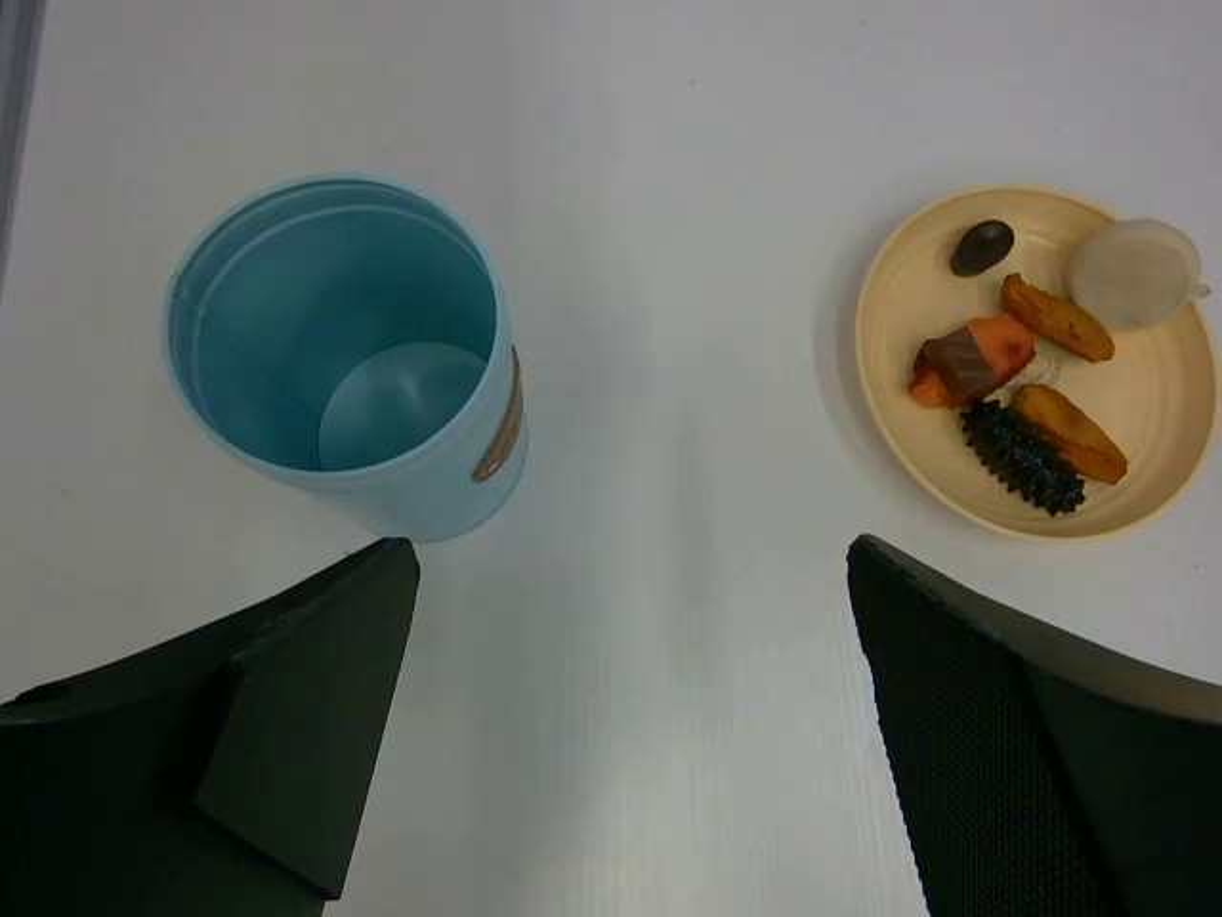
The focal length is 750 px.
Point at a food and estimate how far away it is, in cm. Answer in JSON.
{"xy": [1045, 409], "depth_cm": 38.7}
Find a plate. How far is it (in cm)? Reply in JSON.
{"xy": [1152, 396], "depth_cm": 40.7}
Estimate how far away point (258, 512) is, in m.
0.369
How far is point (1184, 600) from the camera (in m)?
0.390
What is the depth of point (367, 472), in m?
0.224
